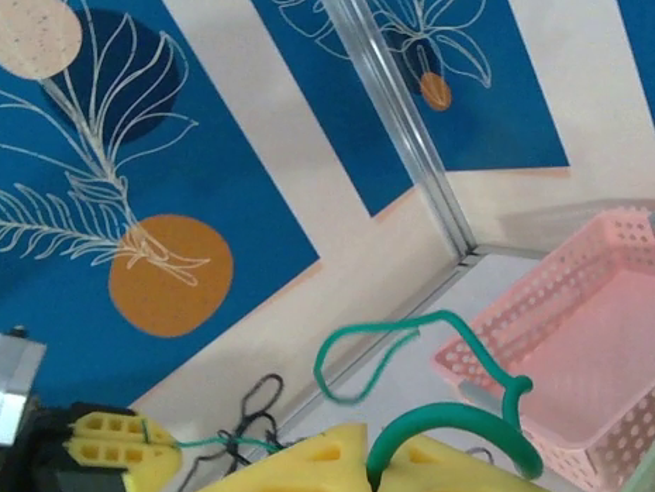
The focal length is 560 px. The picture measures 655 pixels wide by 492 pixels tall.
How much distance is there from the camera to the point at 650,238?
1.912 feet

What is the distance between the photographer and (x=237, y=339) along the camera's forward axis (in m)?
0.796

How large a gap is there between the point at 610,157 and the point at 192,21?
0.548 meters

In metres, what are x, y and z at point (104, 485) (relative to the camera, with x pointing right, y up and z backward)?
(-0.123, -0.133, -0.313)

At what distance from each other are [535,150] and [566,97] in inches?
3.83

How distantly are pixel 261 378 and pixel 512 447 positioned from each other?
30.09 inches

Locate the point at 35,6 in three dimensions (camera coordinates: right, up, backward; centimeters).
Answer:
(-33.1, 27.3, -65.8)

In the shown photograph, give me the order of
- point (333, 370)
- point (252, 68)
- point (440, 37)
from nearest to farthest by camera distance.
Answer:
point (440, 37)
point (252, 68)
point (333, 370)

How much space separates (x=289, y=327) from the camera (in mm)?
832

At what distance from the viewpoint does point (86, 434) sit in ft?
1.086

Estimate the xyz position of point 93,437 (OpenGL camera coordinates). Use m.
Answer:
(-0.136, -0.112, -0.331)

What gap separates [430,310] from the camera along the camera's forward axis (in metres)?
0.800

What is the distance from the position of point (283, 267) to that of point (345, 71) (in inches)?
12.11

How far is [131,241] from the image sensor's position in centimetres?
72.0

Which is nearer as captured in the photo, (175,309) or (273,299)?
(175,309)

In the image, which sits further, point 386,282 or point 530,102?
point 386,282

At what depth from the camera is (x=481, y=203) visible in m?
0.870

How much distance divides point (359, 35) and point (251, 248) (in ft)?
1.153

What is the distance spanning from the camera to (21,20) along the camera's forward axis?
0.653 m

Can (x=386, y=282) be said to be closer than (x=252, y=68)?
No

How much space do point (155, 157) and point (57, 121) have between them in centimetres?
11.5

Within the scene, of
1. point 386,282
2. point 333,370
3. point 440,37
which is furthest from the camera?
point 386,282

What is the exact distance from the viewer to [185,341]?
2.501ft
